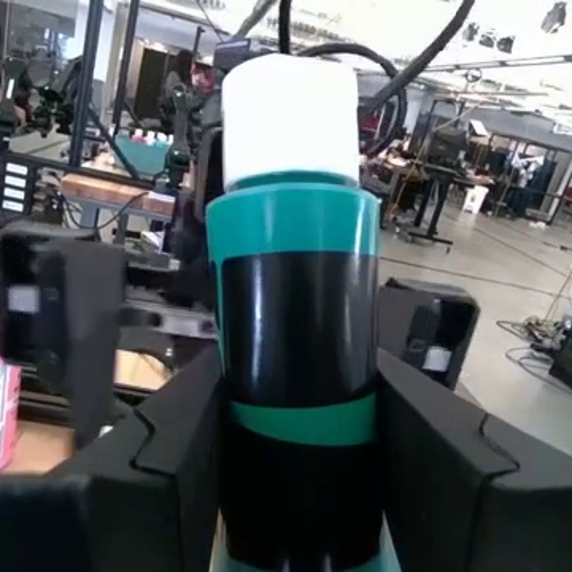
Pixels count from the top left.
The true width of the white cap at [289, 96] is 0.9 inches.
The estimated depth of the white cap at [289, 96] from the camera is 3.5 inches.
